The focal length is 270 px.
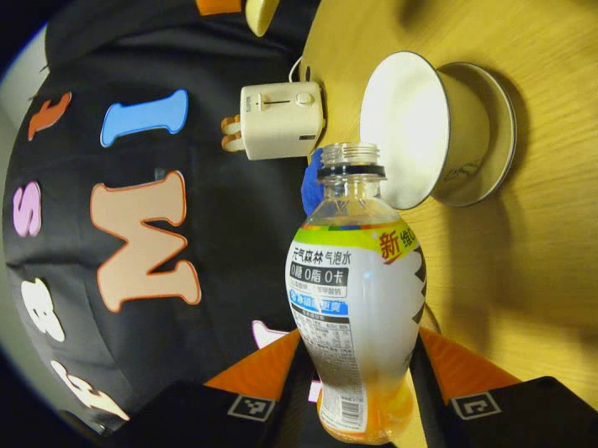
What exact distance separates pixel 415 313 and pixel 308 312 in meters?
0.040

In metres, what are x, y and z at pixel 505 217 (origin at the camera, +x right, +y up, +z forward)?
(0.120, 0.004, 0.124)

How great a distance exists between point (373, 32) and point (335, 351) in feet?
1.137

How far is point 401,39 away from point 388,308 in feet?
0.850

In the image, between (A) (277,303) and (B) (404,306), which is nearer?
(B) (404,306)

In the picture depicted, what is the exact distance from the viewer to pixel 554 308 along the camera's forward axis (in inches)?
3.49

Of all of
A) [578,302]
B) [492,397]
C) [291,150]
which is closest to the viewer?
[492,397]

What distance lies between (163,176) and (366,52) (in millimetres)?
632

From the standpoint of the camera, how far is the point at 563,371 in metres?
0.073

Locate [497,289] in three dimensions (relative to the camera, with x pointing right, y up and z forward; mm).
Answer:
(126, -51, 135)

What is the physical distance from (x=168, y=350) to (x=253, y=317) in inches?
11.35

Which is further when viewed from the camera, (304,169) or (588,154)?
(304,169)

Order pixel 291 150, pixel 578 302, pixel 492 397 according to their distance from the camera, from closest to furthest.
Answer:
pixel 492 397, pixel 578 302, pixel 291 150

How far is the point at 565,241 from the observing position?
0.083 meters

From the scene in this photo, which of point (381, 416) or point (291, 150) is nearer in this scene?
point (381, 416)

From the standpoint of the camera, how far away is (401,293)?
0.273ft

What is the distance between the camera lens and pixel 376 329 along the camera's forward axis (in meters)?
0.083

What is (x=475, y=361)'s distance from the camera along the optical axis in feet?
0.254

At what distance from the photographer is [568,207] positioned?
0.258 feet

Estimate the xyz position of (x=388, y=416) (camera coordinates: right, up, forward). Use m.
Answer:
(0.037, -0.113, 0.099)

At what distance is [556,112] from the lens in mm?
72

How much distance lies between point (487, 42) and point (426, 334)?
198mm

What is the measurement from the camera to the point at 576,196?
73 mm
